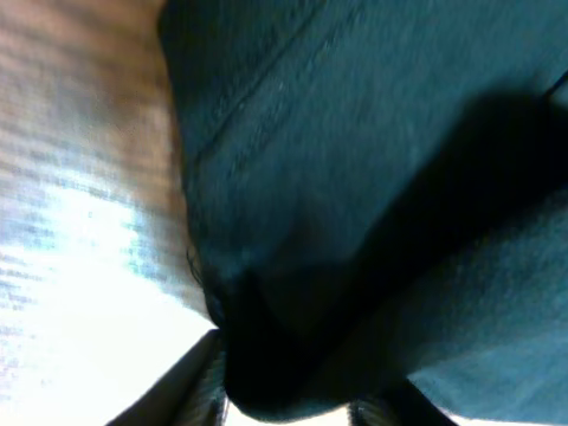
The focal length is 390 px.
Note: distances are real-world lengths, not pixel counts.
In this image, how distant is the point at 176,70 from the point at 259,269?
1.94 inches

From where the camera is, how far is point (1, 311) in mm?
93

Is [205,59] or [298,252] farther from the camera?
[298,252]

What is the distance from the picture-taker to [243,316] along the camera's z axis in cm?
10.0

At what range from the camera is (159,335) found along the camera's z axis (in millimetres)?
105

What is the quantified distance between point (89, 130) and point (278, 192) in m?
0.040

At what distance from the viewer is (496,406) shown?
5.73 inches

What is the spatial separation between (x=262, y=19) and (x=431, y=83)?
38 millimetres

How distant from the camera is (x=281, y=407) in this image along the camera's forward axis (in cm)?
9.3

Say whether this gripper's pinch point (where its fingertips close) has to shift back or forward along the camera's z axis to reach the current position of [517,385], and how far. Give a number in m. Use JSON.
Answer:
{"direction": "forward", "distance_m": 0.045}

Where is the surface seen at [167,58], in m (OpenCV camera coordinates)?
(-0.021, -0.028, 0.069)

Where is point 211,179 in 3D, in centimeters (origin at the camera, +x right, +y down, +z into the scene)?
(-1.5, -0.7, 8.0)

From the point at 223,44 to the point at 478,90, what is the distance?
0.056 meters

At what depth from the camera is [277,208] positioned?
8.8cm

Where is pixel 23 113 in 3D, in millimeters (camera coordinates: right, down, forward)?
(-48, -18, 70)

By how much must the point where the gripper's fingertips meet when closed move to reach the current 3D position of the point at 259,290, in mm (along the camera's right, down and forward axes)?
(-7, -14, 3)

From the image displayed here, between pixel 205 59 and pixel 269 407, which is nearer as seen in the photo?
pixel 205 59

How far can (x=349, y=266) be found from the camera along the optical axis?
0.099m

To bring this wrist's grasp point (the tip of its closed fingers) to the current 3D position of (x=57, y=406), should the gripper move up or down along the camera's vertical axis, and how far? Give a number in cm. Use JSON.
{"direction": "down", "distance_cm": 2.3}

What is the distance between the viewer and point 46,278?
90 mm

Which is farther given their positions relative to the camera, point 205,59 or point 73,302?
point 73,302

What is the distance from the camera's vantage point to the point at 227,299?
97 millimetres

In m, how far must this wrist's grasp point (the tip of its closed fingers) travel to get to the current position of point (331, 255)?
0.026

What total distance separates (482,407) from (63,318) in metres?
0.149
